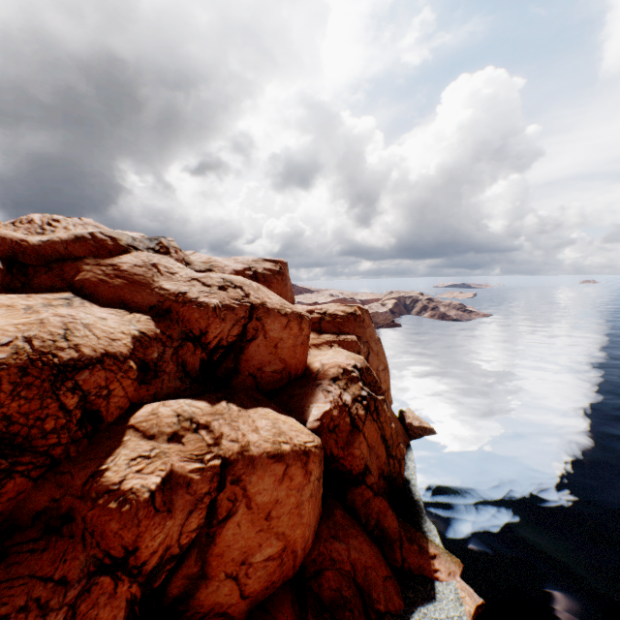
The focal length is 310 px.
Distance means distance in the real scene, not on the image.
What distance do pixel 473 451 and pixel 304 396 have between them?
95.6ft

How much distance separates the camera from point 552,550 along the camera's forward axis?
2902cm

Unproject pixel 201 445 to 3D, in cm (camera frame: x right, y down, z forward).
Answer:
(-703, 879, 2017)

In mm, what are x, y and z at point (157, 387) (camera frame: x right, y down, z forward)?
(-11705, 5908, 23781)

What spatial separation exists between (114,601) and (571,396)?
75.4 metres

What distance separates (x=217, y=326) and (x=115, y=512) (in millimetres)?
15651

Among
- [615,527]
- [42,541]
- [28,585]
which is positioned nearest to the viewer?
[28,585]

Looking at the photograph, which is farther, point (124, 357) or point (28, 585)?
point (124, 357)

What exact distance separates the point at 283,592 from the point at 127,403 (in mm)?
16823

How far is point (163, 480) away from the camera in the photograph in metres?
17.5

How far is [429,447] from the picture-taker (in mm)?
45875

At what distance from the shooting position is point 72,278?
1056 inches

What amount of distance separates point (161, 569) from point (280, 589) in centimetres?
934

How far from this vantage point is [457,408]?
188ft

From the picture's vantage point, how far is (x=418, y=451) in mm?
44812

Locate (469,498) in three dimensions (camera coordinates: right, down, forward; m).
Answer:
(18.38, 21.73, 35.75)

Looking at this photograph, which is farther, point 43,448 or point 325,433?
point 325,433

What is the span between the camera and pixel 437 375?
74.1 metres

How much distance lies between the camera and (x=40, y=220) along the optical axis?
113ft

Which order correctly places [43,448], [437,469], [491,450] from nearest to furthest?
[43,448] < [437,469] < [491,450]

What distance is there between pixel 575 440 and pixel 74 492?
6071 cm

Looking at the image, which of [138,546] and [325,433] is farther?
[325,433]

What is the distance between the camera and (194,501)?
18062 millimetres
